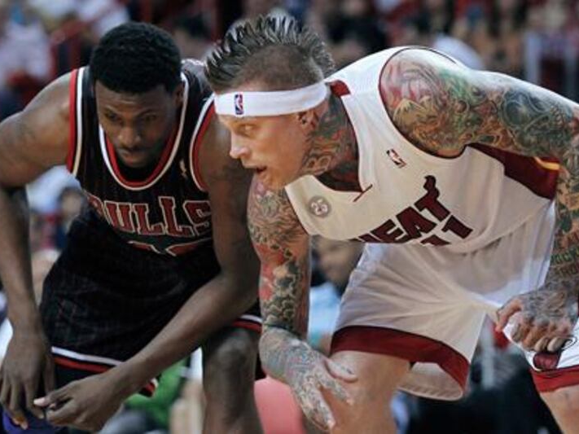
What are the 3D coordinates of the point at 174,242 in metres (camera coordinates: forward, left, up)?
(11.58, 0.42, -0.09)

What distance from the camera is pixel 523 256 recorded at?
35.8 ft

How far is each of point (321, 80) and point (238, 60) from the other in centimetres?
28

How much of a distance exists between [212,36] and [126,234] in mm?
17953

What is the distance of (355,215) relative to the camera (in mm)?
10477

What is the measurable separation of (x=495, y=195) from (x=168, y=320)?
5.91 feet

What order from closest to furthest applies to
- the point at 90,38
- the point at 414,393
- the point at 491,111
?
the point at 491,111
the point at 414,393
the point at 90,38

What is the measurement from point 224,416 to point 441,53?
1.76m

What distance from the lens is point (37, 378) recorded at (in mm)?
11711

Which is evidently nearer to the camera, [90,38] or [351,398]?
[351,398]

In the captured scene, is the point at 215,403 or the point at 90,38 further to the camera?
the point at 90,38

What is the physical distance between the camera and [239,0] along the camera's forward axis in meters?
30.5

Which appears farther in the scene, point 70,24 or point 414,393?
point 70,24

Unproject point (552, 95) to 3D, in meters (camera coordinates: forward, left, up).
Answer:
(10.02, -0.83, 0.38)

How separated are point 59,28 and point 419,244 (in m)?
17.1

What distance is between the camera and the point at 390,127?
10.0 metres

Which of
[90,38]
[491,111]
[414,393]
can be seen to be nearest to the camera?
[491,111]

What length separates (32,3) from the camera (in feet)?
93.7

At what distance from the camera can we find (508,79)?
1004 centimetres

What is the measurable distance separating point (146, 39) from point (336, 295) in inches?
244

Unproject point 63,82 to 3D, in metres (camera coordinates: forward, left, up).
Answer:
(11.38, 0.81, 0.48)

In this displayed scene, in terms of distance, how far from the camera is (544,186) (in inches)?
422

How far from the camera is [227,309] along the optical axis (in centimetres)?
1130
